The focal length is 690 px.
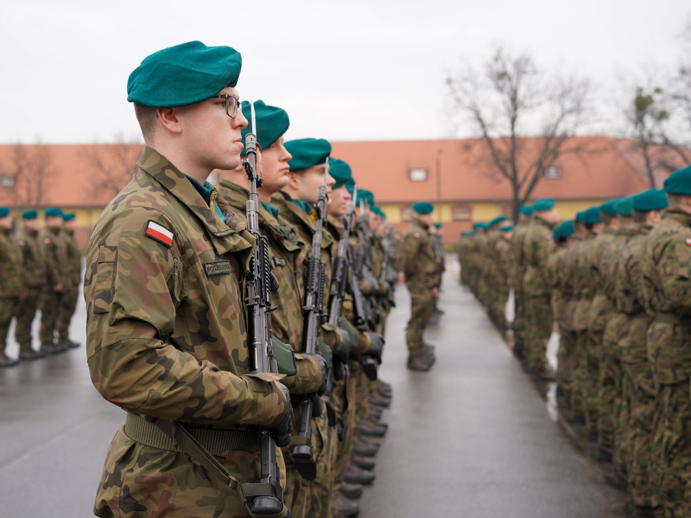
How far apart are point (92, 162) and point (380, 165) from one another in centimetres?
1979

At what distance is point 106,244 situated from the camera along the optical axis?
1.66 meters

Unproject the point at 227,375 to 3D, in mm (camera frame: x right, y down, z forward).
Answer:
(-303, 300, 1759)

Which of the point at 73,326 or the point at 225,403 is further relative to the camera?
the point at 73,326

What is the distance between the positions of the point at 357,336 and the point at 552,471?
7.49 feet

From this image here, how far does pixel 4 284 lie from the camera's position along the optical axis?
974cm

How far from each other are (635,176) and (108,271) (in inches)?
1790

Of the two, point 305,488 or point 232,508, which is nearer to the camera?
point 232,508

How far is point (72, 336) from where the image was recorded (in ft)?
41.9

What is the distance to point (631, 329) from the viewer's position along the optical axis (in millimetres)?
4698

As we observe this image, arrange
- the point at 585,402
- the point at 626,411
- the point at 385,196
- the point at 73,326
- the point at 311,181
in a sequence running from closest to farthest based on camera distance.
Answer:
the point at 311,181 < the point at 626,411 < the point at 585,402 < the point at 73,326 < the point at 385,196

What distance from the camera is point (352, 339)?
12.7ft

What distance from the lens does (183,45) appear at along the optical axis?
1.93 metres

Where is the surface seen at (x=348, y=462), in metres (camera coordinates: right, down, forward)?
(0.02, 1.61, 5.44)

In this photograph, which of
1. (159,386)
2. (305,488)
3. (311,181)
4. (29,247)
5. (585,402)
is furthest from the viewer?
(29,247)

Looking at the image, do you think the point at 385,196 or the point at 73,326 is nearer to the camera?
the point at 73,326

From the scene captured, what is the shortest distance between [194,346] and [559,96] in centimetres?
4000

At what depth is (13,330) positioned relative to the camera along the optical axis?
13.5 meters

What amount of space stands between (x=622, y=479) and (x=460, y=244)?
22.1 meters

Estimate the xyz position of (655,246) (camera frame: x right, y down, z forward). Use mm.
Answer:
(1841, -75, 4107)

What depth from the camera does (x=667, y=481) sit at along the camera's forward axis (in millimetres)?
3940

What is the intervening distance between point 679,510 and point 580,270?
128 inches

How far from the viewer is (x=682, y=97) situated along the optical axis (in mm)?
24490
